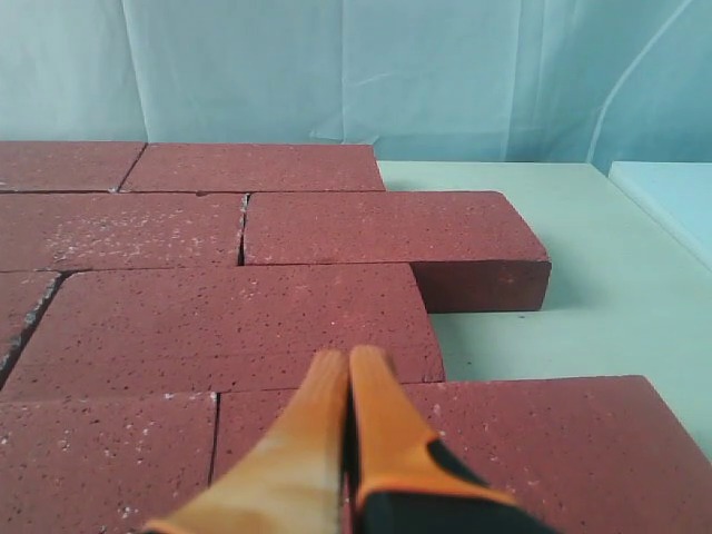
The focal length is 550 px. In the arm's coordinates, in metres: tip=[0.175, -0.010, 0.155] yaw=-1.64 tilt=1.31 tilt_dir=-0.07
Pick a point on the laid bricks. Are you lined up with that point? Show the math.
Laid bricks: at (224, 317)
Where the gripper would land, going straight down: below the picture
Offset right in the picture ~ -0.076 m
Offset up in the picture ~ 0.175 m
Picture right, in the arm's axes = (cos(yaw), sin(yaw)) = (cos(-1.64), sin(-1.64)) = (-0.069, -0.998)
Picture up, in the arm's axes = (-sin(yaw), cos(yaw)) = (0.998, -0.069)
Move = offset right * picture right + offset up * picture up = -0.076 * (-0.069, -0.998) + 0.175 * (0.998, -0.069) = (0.180, 0.064) m
Target = tip + move = (0.175, -0.010) + (0.180, 0.064) = (0.355, 0.054) m
Distance to move = sqrt(0.180**2 + 0.064**2) = 0.191 m
Lined up (within 0.02 m)? 0.191 >= 0.02, so no
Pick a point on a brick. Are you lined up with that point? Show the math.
Brick: at (389, 228)
Where the gripper would land, going straight down: below the picture
Offset right in the picture ~ 0.036 m
Offset up in the picture ~ 0.294 m
Picture right, in the arm's axes = (cos(yaw), sin(yaw)) = (cos(-1.64), sin(-1.64)) = (-0.069, -0.998)
Picture up, in the arm's axes = (-sin(yaw), cos(yaw)) = (0.998, -0.069)
Move = offset right * picture right + offset up * picture up = 0.036 * (-0.069, -0.998) + 0.294 * (0.998, -0.069) = (0.291, -0.056) m
Target = tip + move = (0.175, -0.010) + (0.291, -0.056) = (0.466, -0.066) m
Distance to move = sqrt(0.291**2 + (-0.056)**2) = 0.296 m
Lined up (within 0.02 m)? 0.296 >= 0.02, so no
